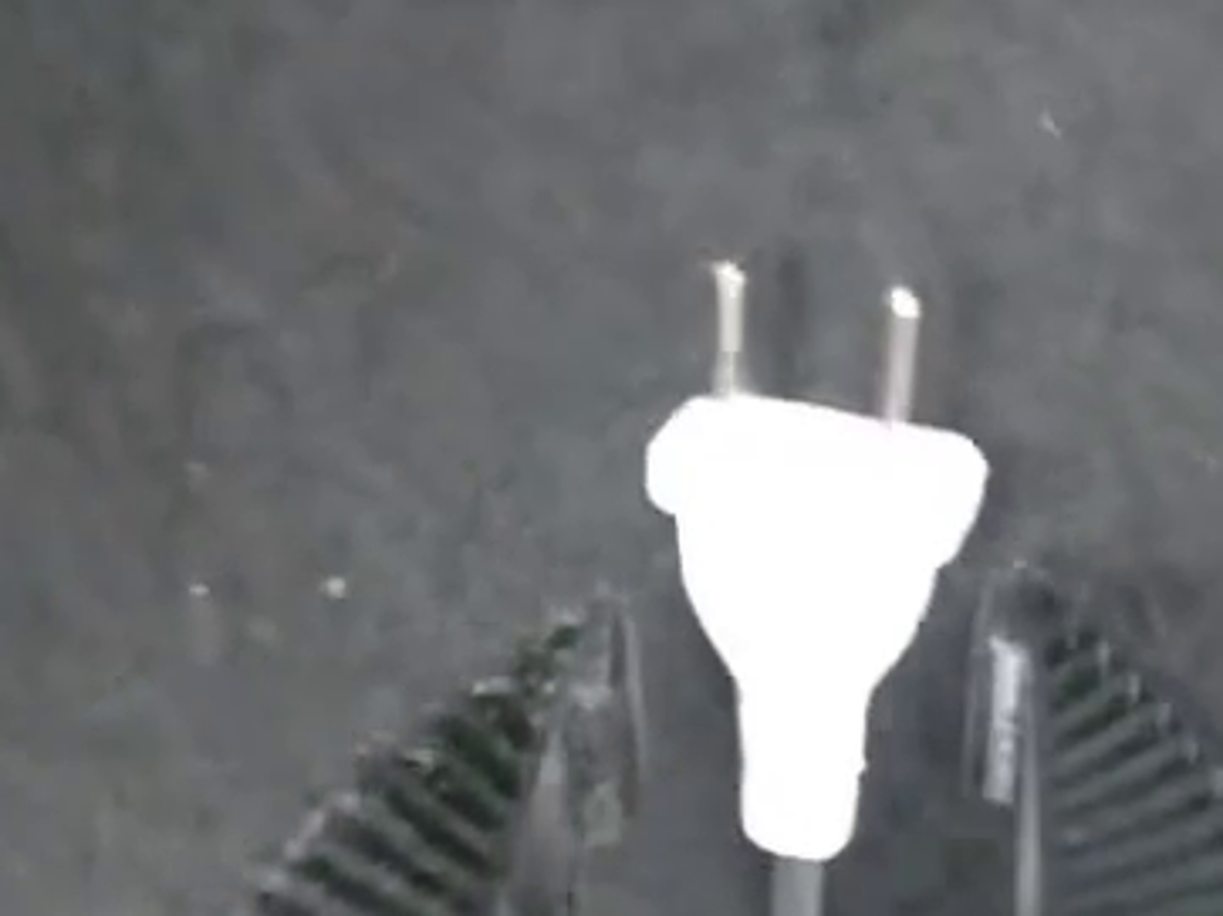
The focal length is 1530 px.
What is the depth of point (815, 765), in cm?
11.8
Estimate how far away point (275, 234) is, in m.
0.12
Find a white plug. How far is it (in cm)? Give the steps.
Pixel: (819, 512)
Edges: (654, 502), (926, 605)
Size in pixels = √((926 − 654)² + (605 − 502)²) = 291 px
Real size ≈ 2.3 cm
Depth = focal length × real size / size in pixels = 1530 × 2.3 / 291 = 12.1 cm
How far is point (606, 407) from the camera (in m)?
0.12
